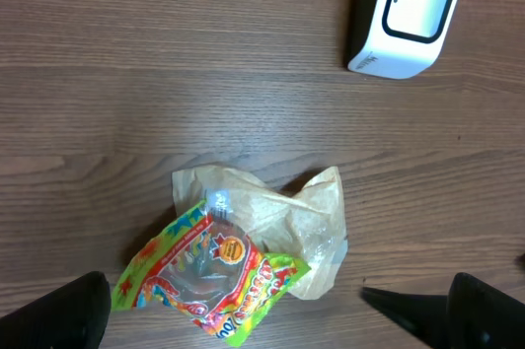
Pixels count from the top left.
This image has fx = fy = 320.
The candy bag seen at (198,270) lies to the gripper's left.
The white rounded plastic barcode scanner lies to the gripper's right.
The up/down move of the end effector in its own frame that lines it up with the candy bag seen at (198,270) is 13.3 cm down.
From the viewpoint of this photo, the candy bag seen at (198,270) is 29.2 cm away.
